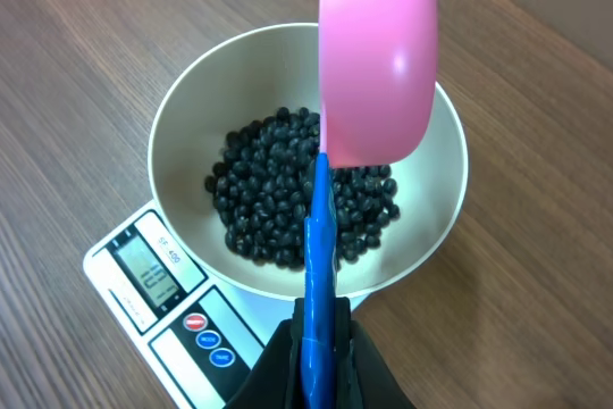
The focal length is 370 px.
What's the grasp width for the display located at x=153, y=280? -> Roughly 19 mm
